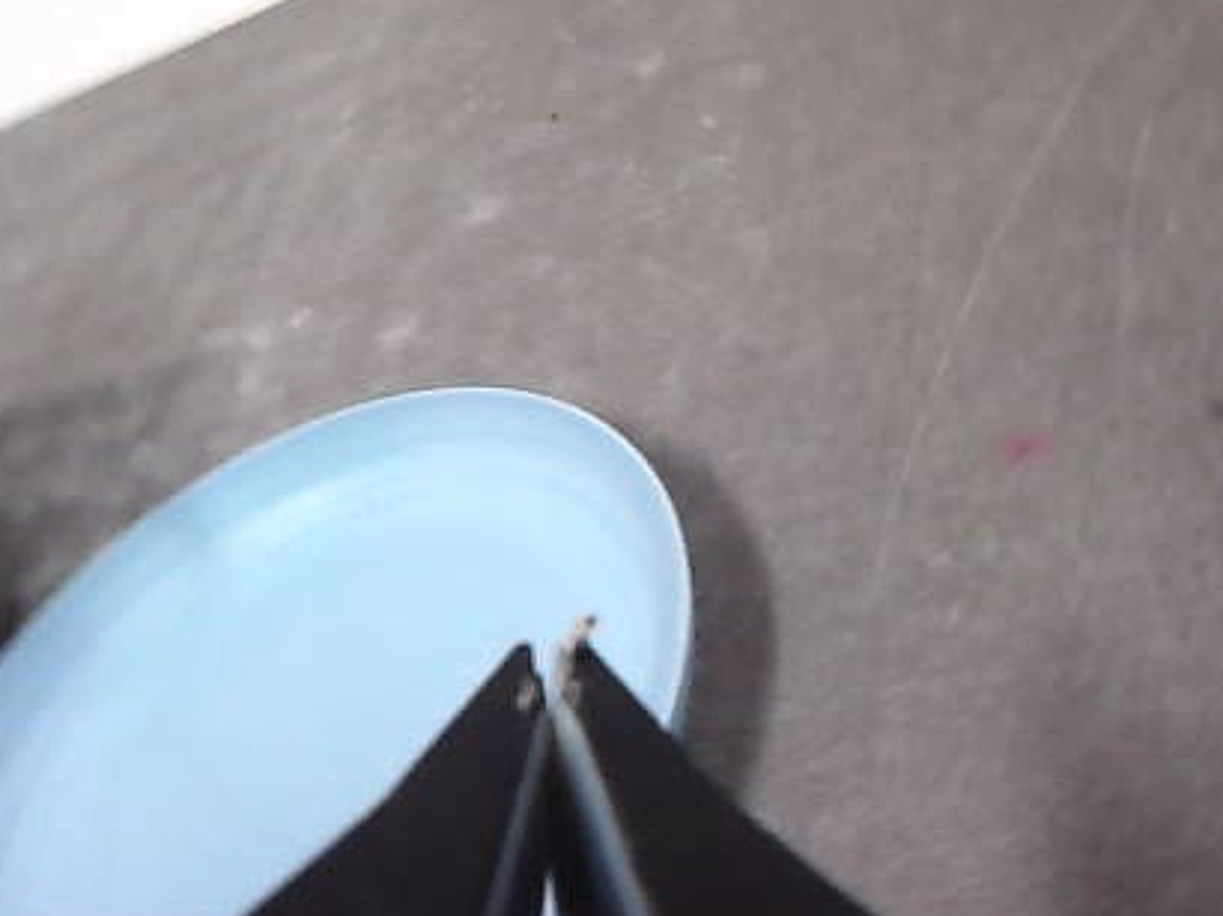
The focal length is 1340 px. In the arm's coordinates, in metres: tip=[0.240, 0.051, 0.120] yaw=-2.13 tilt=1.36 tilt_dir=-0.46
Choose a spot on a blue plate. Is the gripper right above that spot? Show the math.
Blue plate: pixel (263, 723)
Spot straight below the gripper: below the image
Offset right in the image ≈ -0.121 m
Offset up in the image ≈ 0.126 m
Image right, in the arm's axes = (cos(yaw), sin(yaw)) = (cos(-2.13), sin(-2.13)) = (-0.531, -0.848)
Image up, in the arm's axes = (-sin(yaw), cos(yaw)) = (0.848, -0.531)
Move = offset right * image right + offset up * image up = -0.121 * (-0.531, -0.848) + 0.126 * (0.848, -0.531) = (0.171, 0.036) m
Target = tip + move = (0.240, 0.051) + (0.171, 0.036) = (0.411, 0.087) m
Length of the move = sqrt(0.171^2 + 0.036^2) = 0.175 m
Lined up (within 0.02 m)? 0.175 >= 0.02, so no
